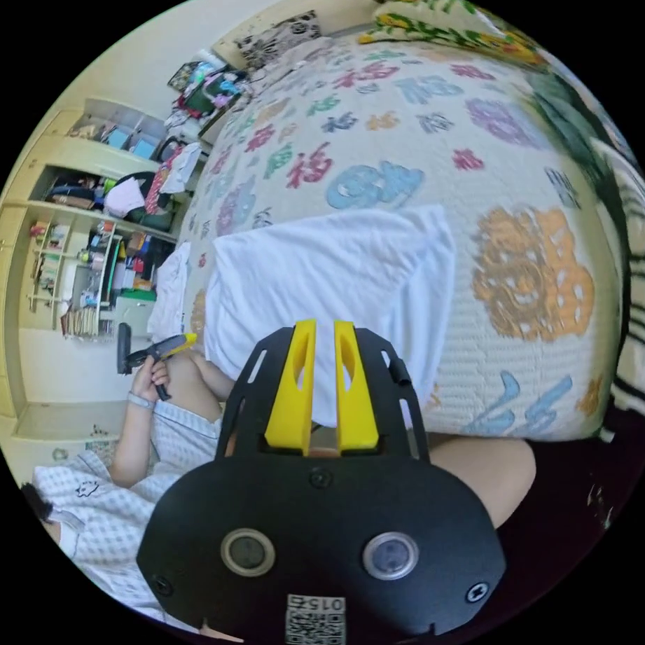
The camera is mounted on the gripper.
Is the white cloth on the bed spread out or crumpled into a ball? It is spread out mostly flat on the bed.
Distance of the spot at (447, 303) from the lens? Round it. 20 centimeters.
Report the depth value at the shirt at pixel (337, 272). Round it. 26 centimeters.
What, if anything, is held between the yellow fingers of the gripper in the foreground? Nothing visible
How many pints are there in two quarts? Four pints
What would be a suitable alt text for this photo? A fisheye view of a black and yellow gripper in front of a patterned bed with a white cloth on it, with a seated person and cluttered shelves to the left.
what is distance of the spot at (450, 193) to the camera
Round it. 19 centimeters.
